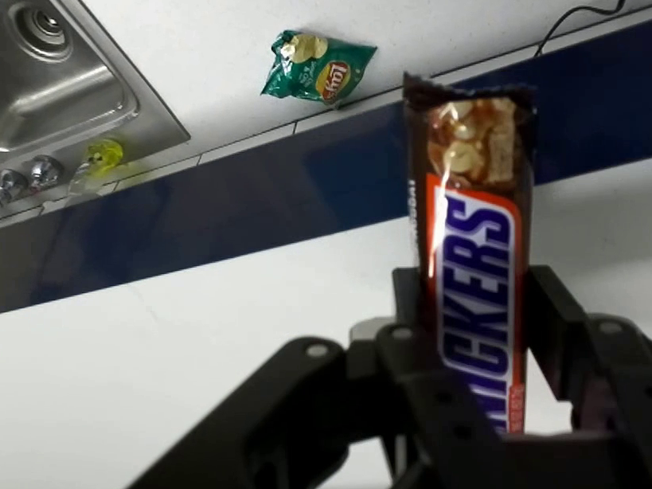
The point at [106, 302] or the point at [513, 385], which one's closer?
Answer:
point at [513, 385]
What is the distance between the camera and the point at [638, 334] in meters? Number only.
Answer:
0.118
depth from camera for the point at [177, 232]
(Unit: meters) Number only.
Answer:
0.264
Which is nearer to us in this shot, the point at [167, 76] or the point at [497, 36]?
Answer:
point at [497, 36]
